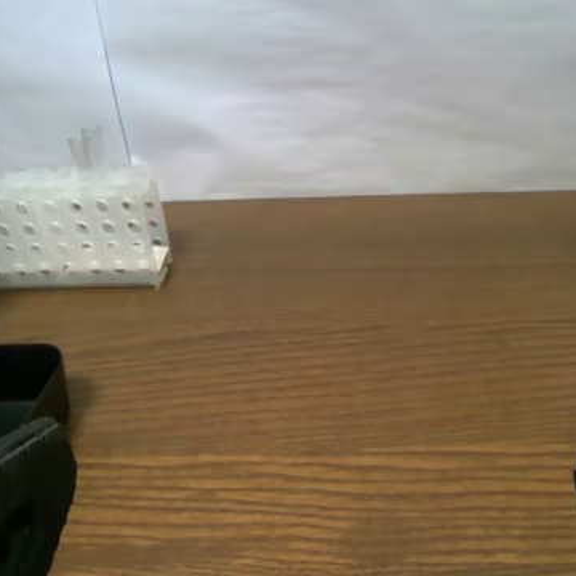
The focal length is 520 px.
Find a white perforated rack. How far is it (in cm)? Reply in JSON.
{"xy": [61, 226], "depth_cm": 43.5}
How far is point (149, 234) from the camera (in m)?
0.443
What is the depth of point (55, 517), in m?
0.089
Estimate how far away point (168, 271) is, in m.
0.488
